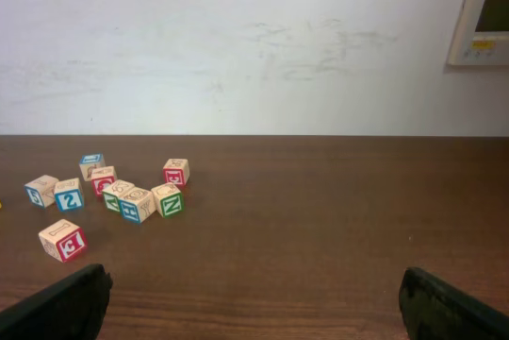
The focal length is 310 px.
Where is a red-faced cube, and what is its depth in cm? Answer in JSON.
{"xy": [61, 236], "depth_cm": 32.3}
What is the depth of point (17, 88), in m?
0.595
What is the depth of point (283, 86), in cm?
57.8
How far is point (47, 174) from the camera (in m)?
0.501
